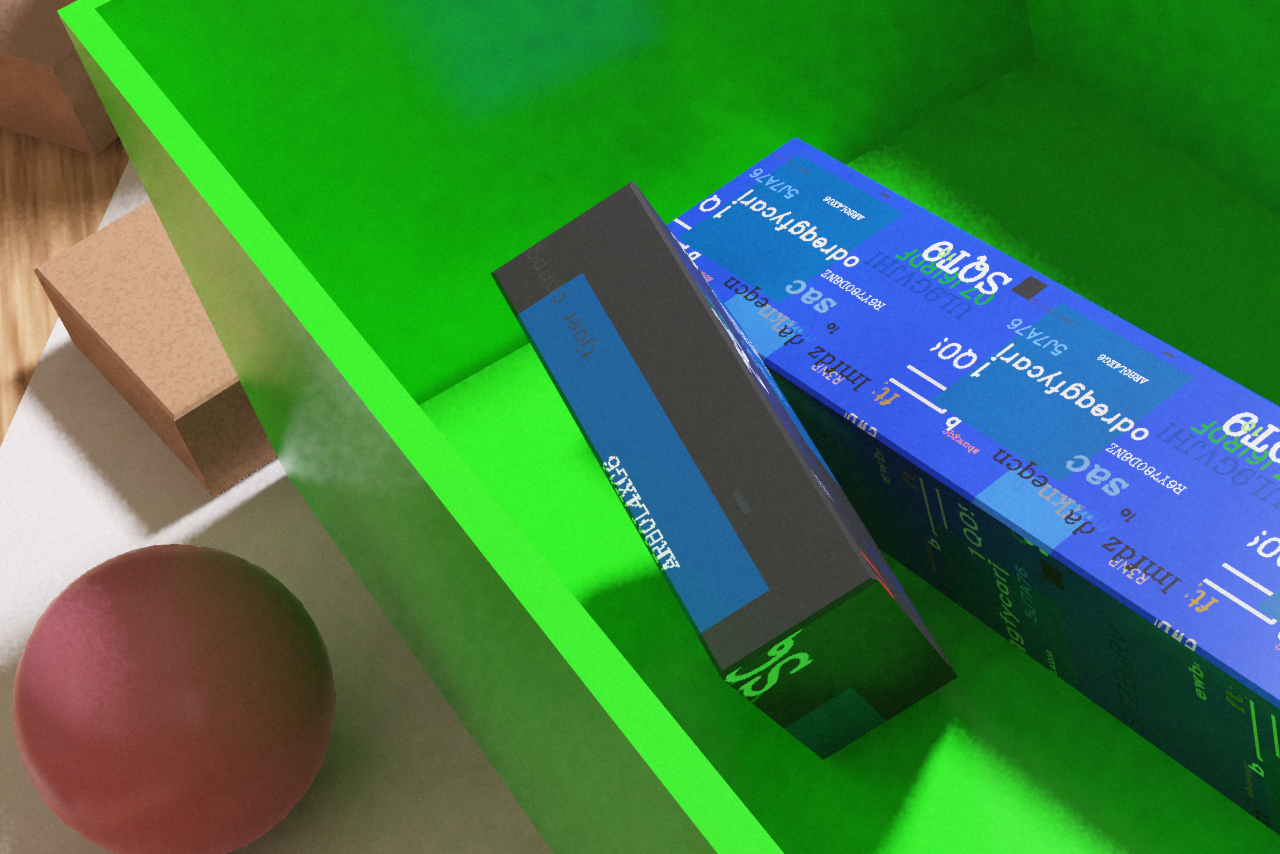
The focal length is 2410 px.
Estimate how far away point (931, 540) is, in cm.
42.7
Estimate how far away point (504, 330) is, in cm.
51.6
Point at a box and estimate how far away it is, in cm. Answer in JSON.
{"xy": [721, 477], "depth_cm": 36.4}
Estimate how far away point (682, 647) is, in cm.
44.5
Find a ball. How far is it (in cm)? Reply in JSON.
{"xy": [173, 702], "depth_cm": 40.4}
